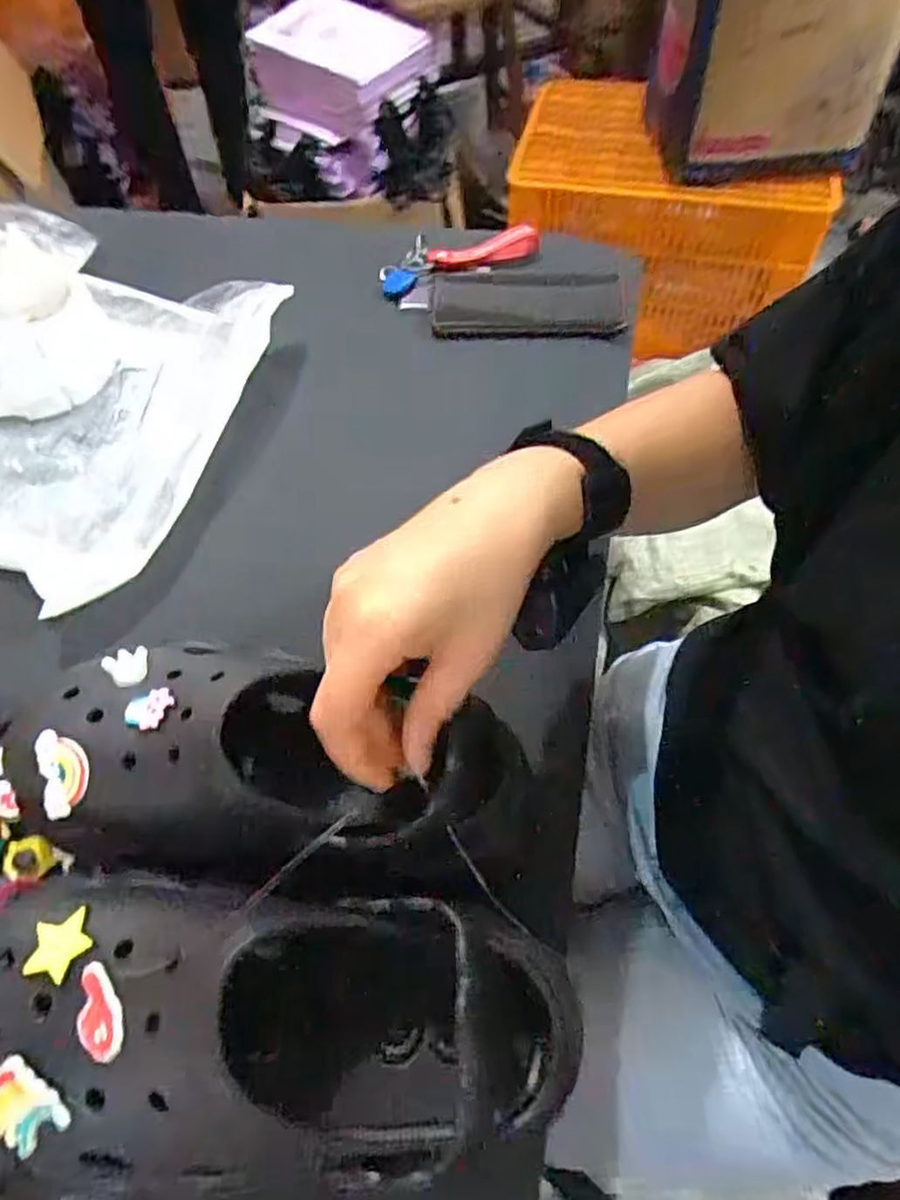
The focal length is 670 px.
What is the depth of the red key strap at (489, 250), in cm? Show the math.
Edges: (427, 267), (539, 237)
True span ~ 10.3 cm
Span in the image = sqrt((539 - 427)**2 + (267 - 237)**2) = 116 px
Distance from the camera = focal length * true span / span in the image = 670 * 10.3 / 116 = 59.5 cm
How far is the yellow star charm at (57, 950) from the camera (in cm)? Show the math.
Edges: (82, 905), (55, 985)
True span ~ 3.4 cm
Span in the image = sqrt((82 - 55)**2 + (985 - 905)**2) = 84 px
Distance from the camera = focal length * true span / span in the image = 670 * 3.4 / 84 = 27.1 cm
